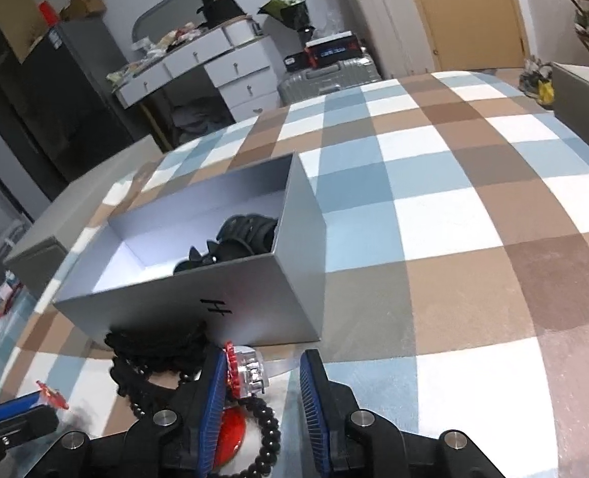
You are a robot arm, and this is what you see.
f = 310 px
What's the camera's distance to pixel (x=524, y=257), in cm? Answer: 14.4 centimeters
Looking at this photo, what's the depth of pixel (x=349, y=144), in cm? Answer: 31.9 centimeters
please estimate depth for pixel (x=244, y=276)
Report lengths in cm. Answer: 12.9 centimeters
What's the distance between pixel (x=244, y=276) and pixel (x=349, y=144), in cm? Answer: 23.7 centimeters
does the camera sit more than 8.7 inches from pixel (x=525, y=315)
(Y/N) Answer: N
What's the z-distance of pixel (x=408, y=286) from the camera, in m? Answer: 0.162 meters
